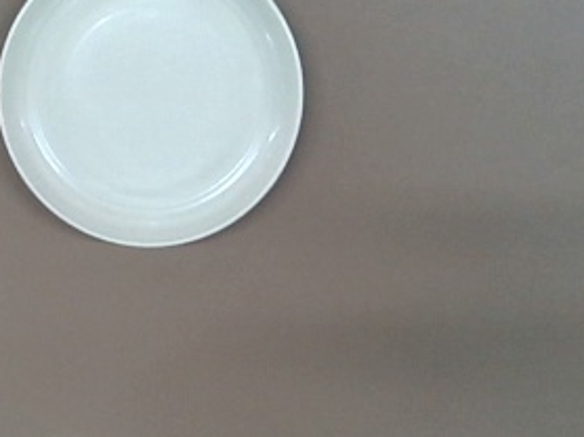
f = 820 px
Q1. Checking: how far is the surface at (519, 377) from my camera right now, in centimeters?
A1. About 64cm.

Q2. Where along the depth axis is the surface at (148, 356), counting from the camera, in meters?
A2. About 0.59m.

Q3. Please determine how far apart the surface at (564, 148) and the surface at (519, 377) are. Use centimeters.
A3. About 17cm.

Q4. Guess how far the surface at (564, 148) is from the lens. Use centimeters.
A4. About 60cm.

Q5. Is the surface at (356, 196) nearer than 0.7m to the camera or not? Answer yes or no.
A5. Yes.

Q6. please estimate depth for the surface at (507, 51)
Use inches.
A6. About 23in.

